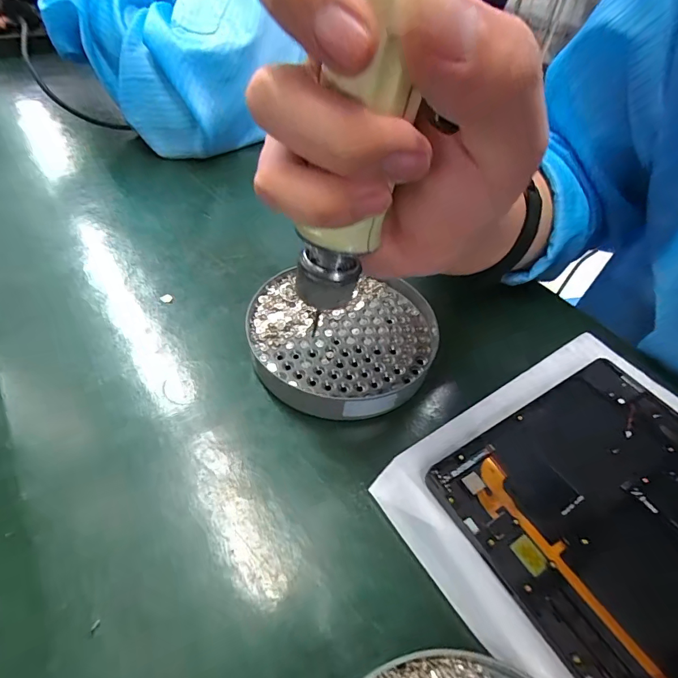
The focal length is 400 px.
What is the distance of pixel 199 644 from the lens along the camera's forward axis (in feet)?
0.499

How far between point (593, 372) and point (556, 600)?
0.141 metres

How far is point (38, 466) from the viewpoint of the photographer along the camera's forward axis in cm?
19.1

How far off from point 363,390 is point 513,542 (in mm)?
100

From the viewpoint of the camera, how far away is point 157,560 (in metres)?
0.170

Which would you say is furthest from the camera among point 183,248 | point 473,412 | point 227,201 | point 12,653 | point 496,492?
point 227,201

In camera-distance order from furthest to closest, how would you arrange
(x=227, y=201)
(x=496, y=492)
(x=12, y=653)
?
(x=227, y=201) > (x=496, y=492) > (x=12, y=653)

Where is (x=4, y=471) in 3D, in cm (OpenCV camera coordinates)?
(-15.7, 6.2, 18.9)

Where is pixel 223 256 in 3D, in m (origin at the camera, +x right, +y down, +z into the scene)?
(-0.089, -0.064, 0.313)

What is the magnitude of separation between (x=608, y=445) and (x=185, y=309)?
268 millimetres

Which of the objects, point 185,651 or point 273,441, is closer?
point 185,651

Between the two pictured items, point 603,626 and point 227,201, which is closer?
point 603,626

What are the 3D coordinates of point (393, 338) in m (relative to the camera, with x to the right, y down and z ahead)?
(0.034, 0.000, 0.252)

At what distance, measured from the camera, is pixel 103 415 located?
0.700ft

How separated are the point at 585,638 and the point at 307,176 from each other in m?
0.206

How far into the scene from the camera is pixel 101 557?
168 mm

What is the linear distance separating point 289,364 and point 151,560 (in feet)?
0.369

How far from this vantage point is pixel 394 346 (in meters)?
0.248

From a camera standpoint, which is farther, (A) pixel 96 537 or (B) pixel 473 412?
(B) pixel 473 412

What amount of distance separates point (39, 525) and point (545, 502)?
0.232 m

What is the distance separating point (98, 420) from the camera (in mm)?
211

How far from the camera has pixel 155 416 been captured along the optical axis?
0.706 ft

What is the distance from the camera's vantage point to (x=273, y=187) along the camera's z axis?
5.16 inches
